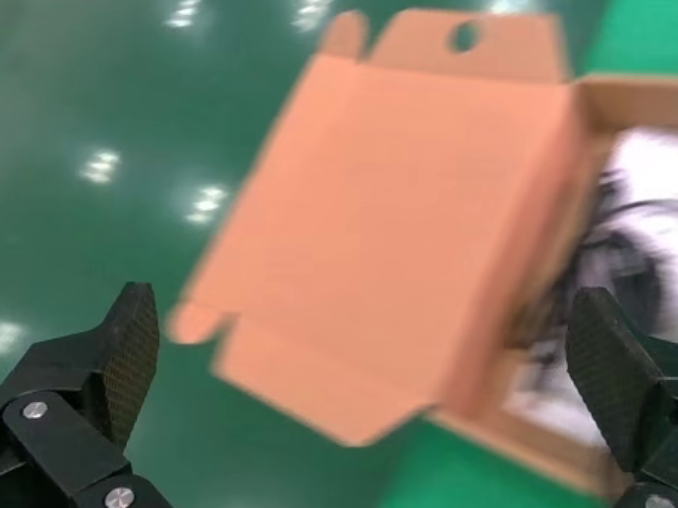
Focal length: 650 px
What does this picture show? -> It shows an open cardboard box with dark, cable-like items inside, on a shiny green surface between the black fingers of a gripper.
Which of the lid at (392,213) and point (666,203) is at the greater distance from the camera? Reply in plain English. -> The lid at (392,213).
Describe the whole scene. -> A brown cardboard box sits on a green surface that reflects overhead lights, with its lid folded open to the left. Inside the box, on the right, are blurry black items that look like cables, along with something pale and whitish. Two black gripper fingers with textured pads reach in from the lower left and lower right.
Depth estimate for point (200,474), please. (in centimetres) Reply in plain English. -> About 50.9 centimetres from the camera.
